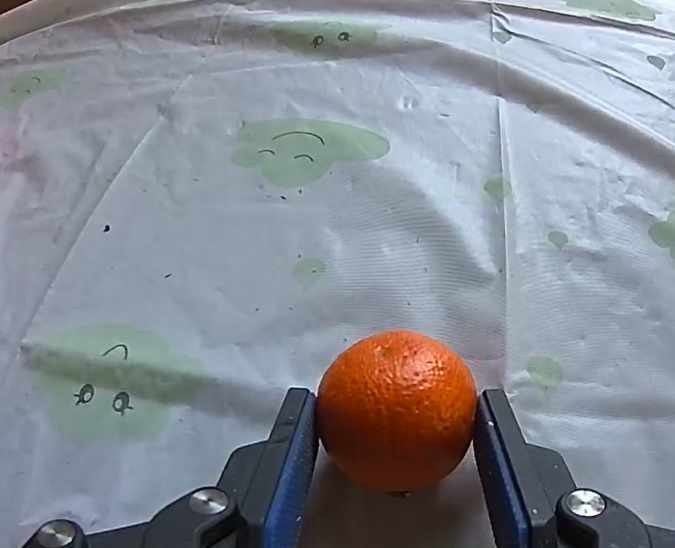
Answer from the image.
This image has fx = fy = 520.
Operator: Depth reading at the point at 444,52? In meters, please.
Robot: Roughly 0.252 m.
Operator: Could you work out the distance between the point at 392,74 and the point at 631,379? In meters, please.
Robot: Around 0.182 m.
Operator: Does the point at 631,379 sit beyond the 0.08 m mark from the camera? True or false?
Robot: true
